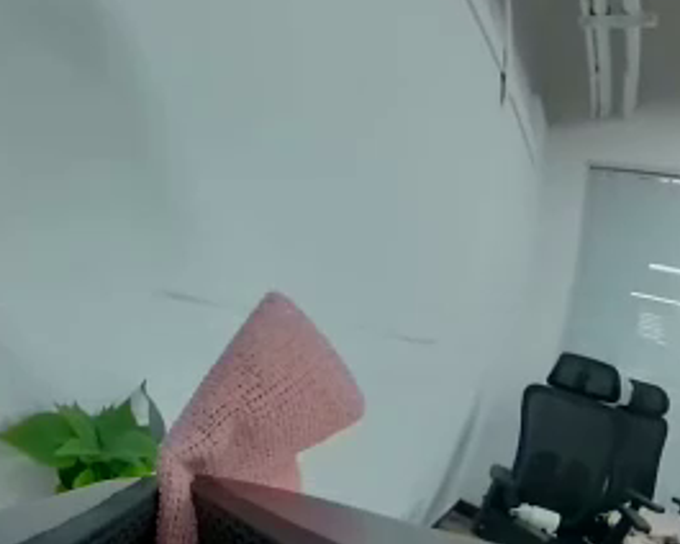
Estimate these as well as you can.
Query: Can you tell how far the point at (468, 157) is from the camera?
Result: 129.4 cm
Query: Would the point at (481, 476) be more than 200 cm from the camera in this shot? (Y/N)
Result: Y
Query: How much further away from here is the point at (211, 332) than the point at (168, 245)?
Result: 7.9 cm
Query: Which one's further back, the point at (114, 473) or the point at (470, 144)?
Result: the point at (470, 144)
